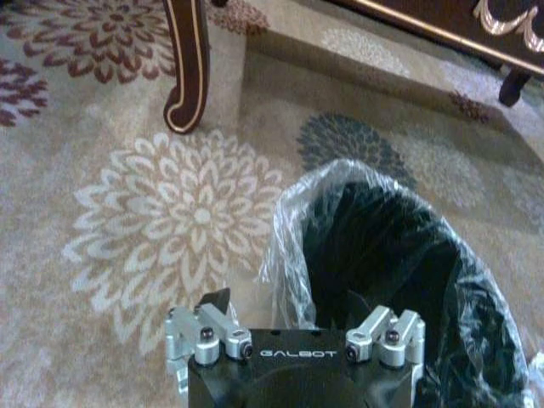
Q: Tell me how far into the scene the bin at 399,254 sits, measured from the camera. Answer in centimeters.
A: approx. 31.7 cm
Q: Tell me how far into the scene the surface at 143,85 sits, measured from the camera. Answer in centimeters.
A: approx. 71.2 cm
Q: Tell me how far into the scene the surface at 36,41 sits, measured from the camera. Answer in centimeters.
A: approx. 68.9 cm
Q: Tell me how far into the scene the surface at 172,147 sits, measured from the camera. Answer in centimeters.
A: approx. 62.1 cm
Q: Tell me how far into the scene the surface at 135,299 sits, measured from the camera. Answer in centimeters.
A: approx. 42.6 cm
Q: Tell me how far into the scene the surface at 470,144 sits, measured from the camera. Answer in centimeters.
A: approx. 105.0 cm
